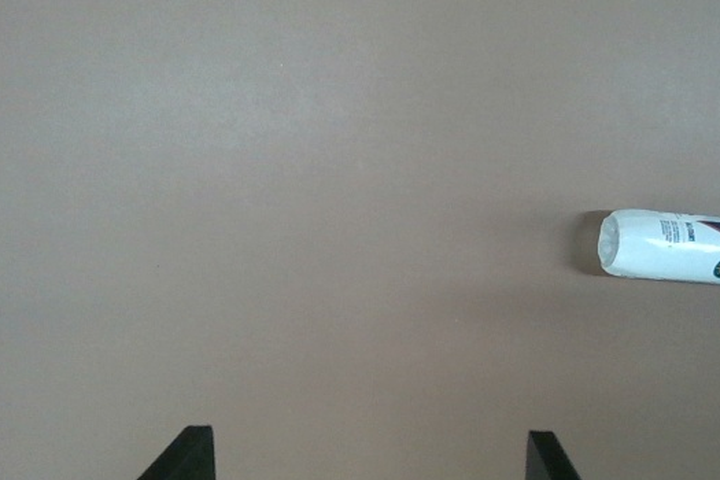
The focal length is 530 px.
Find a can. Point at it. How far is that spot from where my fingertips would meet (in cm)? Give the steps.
Where the fingertips would meet: pixel (371, 459), depth ≈ 16.4 cm
Can: pixel (711, 247), depth ≈ 54.7 cm
Forward = object depth − fingertip depth = 54.7 − 16.4 = 38.3 cm
Right of the fingertips ≈ 32.8 cm
Down from the fingertips ≈ -7.3 cm
Total distance = √(forward² + right² + down²) = √(38.3² + 32.8² + (-7.3)²) = 51.0 cm
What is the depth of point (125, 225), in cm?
61.5
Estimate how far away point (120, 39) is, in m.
0.575
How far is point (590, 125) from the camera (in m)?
0.595
